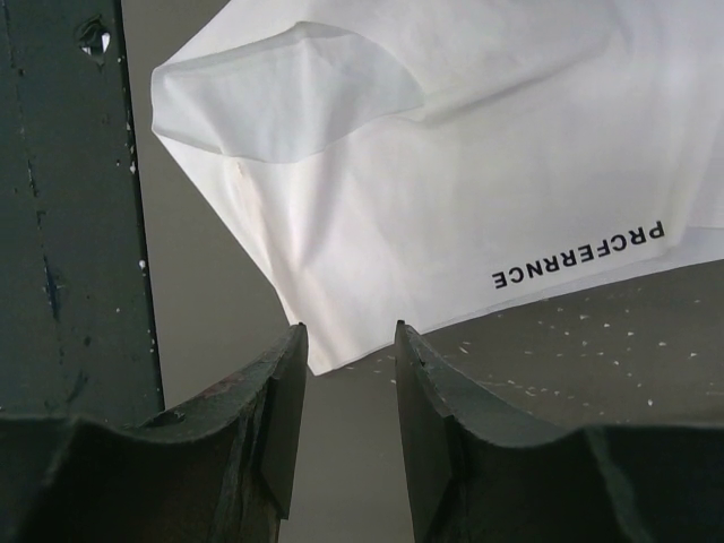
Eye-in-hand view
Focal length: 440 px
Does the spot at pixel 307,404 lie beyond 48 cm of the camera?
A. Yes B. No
B

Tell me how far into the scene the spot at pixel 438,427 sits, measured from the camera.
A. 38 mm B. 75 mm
B

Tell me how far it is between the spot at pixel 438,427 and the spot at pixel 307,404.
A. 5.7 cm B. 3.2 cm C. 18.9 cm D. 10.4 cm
C

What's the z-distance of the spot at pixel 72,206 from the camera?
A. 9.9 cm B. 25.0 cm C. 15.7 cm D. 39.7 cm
B

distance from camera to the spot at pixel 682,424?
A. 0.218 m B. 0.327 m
A

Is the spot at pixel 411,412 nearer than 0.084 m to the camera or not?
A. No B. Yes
A

